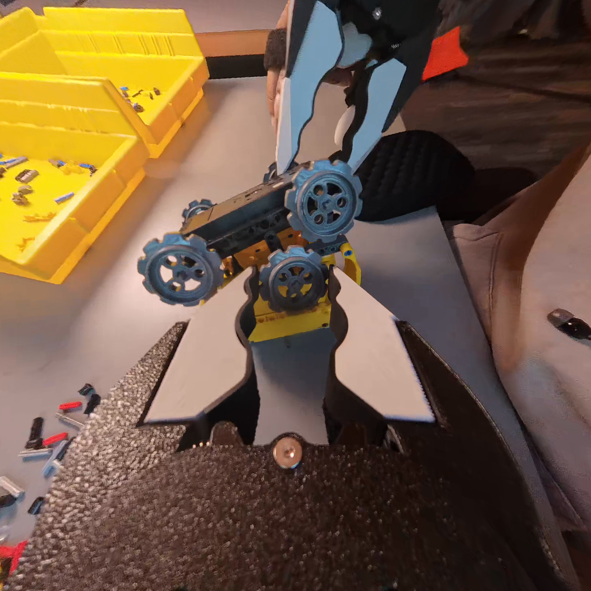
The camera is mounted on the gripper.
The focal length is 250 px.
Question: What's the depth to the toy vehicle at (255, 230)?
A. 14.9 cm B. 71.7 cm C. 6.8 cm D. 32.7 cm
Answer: A

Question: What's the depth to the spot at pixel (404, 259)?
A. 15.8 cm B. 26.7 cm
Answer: B

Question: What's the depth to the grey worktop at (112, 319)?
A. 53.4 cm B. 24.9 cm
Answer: B

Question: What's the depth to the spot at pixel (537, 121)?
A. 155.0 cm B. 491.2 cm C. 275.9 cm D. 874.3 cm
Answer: A

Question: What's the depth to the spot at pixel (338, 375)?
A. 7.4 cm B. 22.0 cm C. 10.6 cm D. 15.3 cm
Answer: A

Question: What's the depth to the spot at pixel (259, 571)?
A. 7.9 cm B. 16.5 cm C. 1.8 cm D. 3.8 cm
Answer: D

